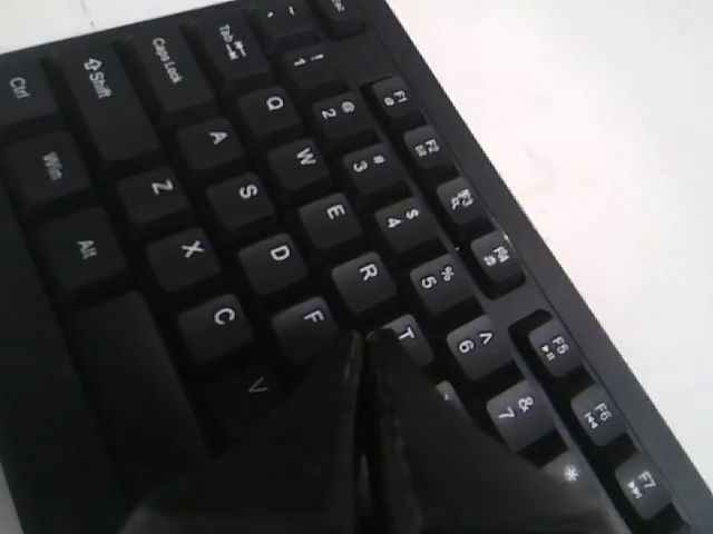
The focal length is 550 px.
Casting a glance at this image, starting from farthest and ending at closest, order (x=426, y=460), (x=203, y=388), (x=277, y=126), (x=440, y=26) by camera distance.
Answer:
(x=440, y=26), (x=277, y=126), (x=203, y=388), (x=426, y=460)

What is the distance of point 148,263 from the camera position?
13.2 centimetres

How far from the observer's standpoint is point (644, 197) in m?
0.207

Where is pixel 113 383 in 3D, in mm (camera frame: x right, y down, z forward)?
(-53, 31, 121)

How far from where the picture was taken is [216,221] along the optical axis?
0.457 ft

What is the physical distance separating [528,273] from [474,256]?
0.018 m

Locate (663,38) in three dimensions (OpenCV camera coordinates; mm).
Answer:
(136, -91, 245)

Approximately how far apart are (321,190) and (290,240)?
1.8 centimetres

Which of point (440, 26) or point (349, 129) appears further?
point (440, 26)

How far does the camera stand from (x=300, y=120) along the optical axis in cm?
15.7

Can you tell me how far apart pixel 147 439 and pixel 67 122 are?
0.274 ft

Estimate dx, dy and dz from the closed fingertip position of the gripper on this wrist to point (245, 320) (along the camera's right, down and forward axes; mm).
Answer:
(-28, -15, 11)

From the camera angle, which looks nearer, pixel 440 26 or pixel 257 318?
pixel 257 318

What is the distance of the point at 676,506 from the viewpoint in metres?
0.138

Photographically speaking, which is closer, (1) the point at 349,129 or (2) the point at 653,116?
(1) the point at 349,129

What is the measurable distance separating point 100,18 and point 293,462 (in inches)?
6.46

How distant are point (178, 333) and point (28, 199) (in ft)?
0.159

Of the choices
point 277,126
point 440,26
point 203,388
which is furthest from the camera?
point 440,26

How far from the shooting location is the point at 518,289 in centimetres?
15.4

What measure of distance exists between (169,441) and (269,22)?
0.396 ft

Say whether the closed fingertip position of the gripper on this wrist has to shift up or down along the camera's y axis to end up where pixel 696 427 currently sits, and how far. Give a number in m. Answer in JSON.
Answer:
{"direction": "down", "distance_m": 0.025}

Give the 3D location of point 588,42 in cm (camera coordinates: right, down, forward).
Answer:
(9.8, -8.4, 23.2)

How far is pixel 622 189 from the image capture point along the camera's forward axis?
0.206 metres

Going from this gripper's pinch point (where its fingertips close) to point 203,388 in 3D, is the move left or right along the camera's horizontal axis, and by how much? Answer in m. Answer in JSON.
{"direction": "left", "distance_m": 0.036}

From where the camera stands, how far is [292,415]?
0.080 meters

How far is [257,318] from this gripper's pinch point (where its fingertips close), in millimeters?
33

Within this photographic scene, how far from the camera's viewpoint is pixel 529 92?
0.213 m
